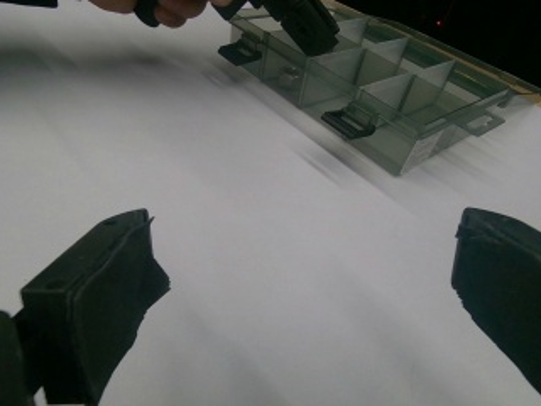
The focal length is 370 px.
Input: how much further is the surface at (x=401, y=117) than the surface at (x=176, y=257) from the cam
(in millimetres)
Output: The surface at (x=401, y=117) sits 48 millimetres further back.
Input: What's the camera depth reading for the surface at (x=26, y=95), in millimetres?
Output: Somewhere near 246 millimetres.
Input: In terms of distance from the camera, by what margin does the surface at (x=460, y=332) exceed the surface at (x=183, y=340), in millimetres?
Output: by 23 millimetres
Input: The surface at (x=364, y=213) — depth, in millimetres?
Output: 215 millimetres or so.
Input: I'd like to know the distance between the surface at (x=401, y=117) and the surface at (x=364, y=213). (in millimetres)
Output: It comes to 63 millimetres.
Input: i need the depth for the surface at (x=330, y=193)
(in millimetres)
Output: Estimated at 223 millimetres.
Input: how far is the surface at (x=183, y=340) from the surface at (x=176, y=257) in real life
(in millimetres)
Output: I get 41 millimetres.
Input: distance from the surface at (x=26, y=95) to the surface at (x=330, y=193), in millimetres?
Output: It comes to 214 millimetres.
